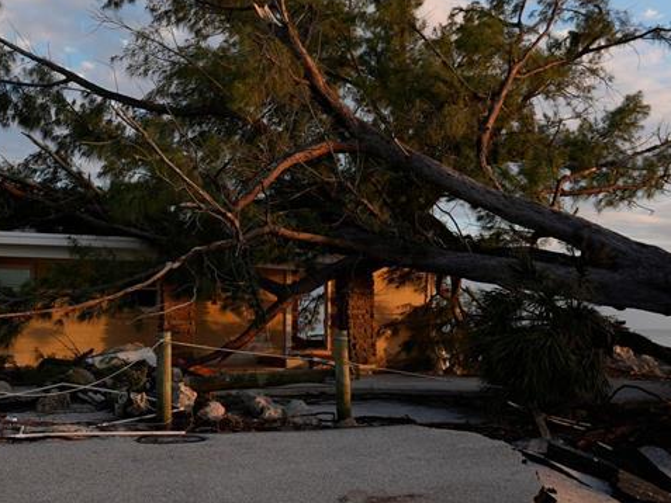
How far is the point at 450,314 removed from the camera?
15.1m

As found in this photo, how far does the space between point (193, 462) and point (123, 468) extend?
546mm

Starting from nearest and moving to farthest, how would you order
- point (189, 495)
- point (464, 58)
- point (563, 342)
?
1. point (189, 495)
2. point (563, 342)
3. point (464, 58)

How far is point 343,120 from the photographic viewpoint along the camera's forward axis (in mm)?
14096

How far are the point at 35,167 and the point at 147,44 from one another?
3.18m

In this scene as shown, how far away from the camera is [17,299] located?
13922 millimetres

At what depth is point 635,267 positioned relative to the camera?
1256cm

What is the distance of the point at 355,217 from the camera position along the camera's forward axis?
14.7m

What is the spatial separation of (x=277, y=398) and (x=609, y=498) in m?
5.43

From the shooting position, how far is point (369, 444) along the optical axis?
27.4 ft

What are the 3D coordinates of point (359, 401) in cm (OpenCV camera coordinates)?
(29, 184, 1228)

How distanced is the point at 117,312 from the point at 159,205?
2089 millimetres

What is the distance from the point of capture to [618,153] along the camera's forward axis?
60.4 feet

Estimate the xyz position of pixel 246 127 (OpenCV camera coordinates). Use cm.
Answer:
(-137, -193, 1478)

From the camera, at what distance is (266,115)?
14626 millimetres

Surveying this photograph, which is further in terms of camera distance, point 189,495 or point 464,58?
point 464,58

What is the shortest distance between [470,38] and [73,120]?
7.22m

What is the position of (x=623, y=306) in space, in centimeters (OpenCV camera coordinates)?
(367, 68, 1266)

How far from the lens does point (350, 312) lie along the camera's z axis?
18.5 m

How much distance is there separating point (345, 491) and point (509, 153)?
11.7 m

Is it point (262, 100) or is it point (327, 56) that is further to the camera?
point (327, 56)

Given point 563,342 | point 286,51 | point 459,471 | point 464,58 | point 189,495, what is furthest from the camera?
point 464,58

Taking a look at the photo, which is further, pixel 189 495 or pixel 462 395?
pixel 462 395
